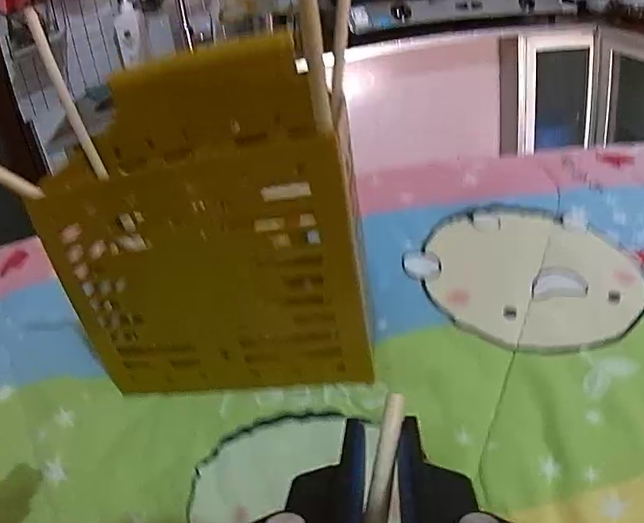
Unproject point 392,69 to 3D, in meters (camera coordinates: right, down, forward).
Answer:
(0.166, -0.484, 1.152)

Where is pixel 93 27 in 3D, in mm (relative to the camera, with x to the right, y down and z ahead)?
(-723, -732, 1277)

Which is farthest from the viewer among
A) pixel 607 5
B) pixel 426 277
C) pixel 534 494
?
pixel 607 5

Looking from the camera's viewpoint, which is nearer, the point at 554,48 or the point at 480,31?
the point at 480,31

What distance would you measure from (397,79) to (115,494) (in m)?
1.16

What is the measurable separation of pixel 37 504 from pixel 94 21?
58.40 inches

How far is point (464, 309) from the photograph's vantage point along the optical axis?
26.7cm

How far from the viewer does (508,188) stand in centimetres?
36.1

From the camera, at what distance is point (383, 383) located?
9.35 inches

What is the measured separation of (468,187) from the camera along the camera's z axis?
0.37 m

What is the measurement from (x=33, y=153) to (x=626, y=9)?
6.818ft

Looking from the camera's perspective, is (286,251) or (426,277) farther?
(426,277)

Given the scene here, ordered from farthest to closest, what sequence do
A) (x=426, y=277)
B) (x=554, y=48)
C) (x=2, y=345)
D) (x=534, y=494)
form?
(x=554, y=48)
(x=2, y=345)
(x=426, y=277)
(x=534, y=494)

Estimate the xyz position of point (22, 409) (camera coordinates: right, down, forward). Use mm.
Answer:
(-196, 89, 263)

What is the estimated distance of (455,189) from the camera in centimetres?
37.3

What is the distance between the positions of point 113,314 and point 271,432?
0.10m

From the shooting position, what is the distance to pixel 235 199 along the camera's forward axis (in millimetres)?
195

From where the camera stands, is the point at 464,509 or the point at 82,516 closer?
the point at 464,509

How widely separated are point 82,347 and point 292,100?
0.688 ft

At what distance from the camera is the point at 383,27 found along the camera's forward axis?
3.583 feet

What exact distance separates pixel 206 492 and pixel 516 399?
150 millimetres

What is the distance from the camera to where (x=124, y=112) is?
0.824 feet

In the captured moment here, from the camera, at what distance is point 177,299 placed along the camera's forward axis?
0.736 feet
